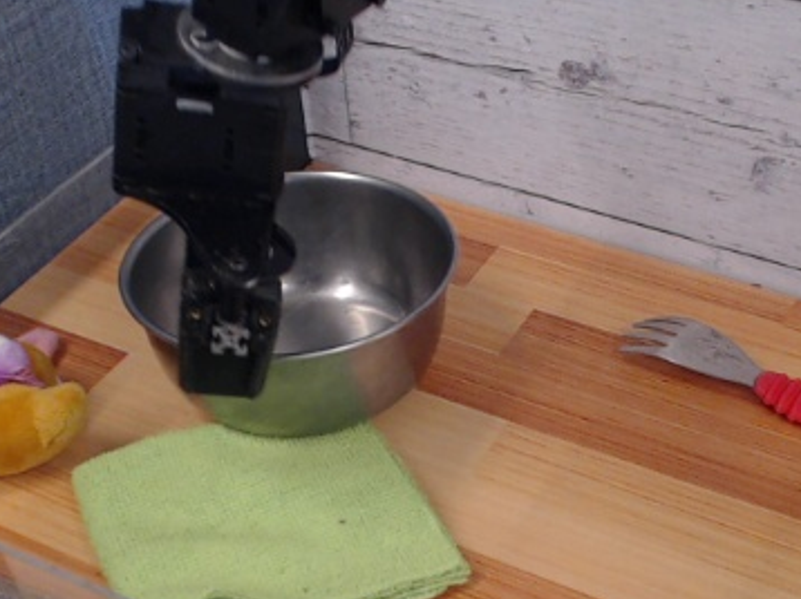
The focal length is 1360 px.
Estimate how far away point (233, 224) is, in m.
0.389
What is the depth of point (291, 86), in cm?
37.0
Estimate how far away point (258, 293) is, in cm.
39.3
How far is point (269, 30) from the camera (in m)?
0.359
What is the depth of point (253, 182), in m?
0.395
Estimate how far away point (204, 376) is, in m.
0.423
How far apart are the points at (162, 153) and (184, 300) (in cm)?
4.2
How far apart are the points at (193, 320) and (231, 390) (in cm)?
4.0
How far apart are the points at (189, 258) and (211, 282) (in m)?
0.079
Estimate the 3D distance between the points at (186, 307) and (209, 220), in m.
0.026
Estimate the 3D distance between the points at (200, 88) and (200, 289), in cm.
5.6
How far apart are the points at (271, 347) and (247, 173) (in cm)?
5.2
